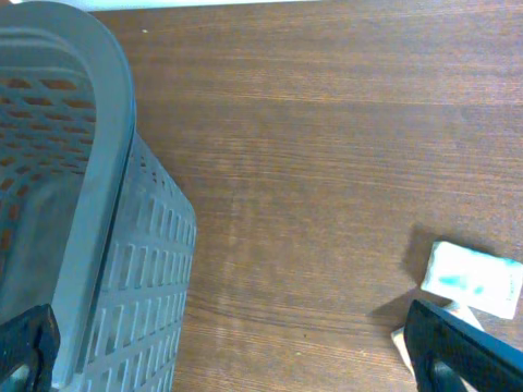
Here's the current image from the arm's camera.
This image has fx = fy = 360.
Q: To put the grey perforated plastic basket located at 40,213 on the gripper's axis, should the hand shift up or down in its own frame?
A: The gripper should go down.
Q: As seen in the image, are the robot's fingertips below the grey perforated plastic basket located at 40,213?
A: Yes.
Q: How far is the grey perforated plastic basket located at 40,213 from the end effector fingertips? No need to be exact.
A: My estimate: 44 cm.
